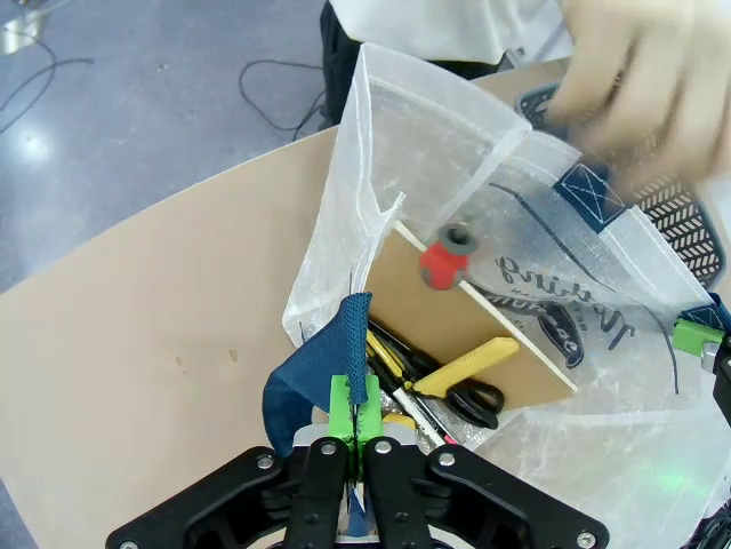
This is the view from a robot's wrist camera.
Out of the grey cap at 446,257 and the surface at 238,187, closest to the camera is the grey cap at 446,257.
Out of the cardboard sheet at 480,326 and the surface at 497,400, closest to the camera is the cardboard sheet at 480,326.
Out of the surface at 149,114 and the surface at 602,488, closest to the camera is the surface at 602,488.
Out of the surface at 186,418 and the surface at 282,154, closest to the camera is the surface at 186,418.
